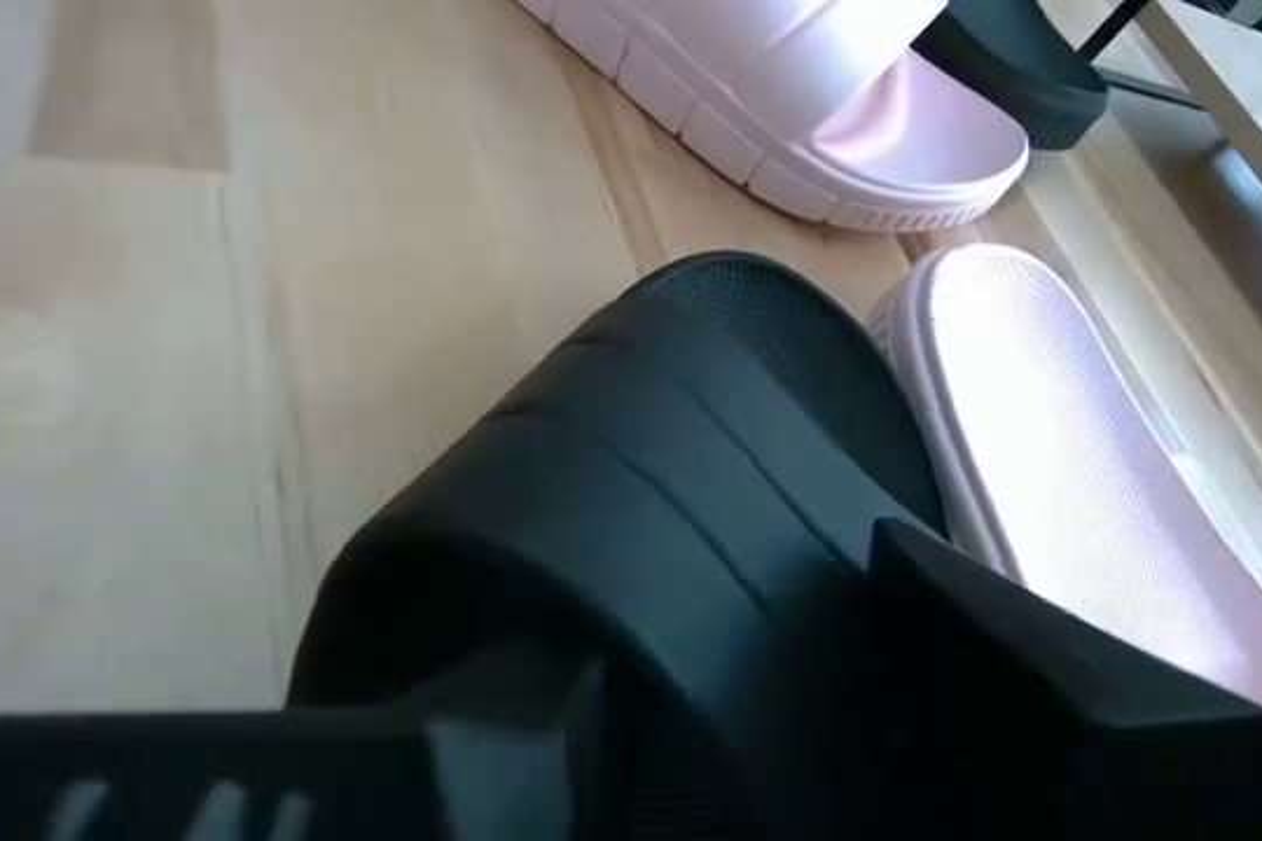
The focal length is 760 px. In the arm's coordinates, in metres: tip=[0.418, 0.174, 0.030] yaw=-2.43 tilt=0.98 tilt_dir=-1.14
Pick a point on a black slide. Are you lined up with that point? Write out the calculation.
Black slide: pixel (989, 43)
Where the gripper would land if lowered vertically: (780, 550)
Error right in the picture: about 0.113 m
Error up in the picture: about 0.234 m
Picture right, in the arm's axes = (cos(yaw), sin(yaw)) = (cos(-2.43), sin(-2.43)) = (-0.757, -0.653)
Picture up, in the arm's axes = (-sin(yaw), cos(yaw)) = (0.653, -0.757)
Move = error right * picture right + error up * picture up = 0.113 * (-0.757, -0.653) + 0.234 * (0.653, -0.757) = (0.067, -0.251) m
Goal = tip + move = (0.418, 0.174) + (0.067, -0.251) = (0.485, -0.077) m
Distance to move = sqrt(0.067^2 + (-0.251)^2) = 0.260 m
Lined up (within 0.02 m)? 0.260 >= 0.02, so no
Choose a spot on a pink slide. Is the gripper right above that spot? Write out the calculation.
Pink slide: pixel (788, 82)
Where the gripper would land if lowered vertically: (780, 550)
Error right in the picture: about 0.015 m
Error up in the picture: about 0.134 m
Picture right, in the arm's axes = (cos(yaw), sin(yaw)) = (cos(-2.43), sin(-2.43)) = (-0.757, -0.653)
Picture up, in the arm's axes = (-sin(yaw), cos(yaw)) = (0.653, -0.757)
Move = error right * picture right + error up * picture up = 0.015 * (-0.757, -0.653) + 0.134 * (0.653, -0.757) = (0.076, -0.111) m
Goal = tip + move = (0.418, 0.174) + (0.076, -0.111) = (0.494, 0.063) m
Distance to move = sqrt(0.076^2 + (-0.111)^2) = 0.135 m
Lined up (within 0.02 m)? 0.135 >= 0.02, so no
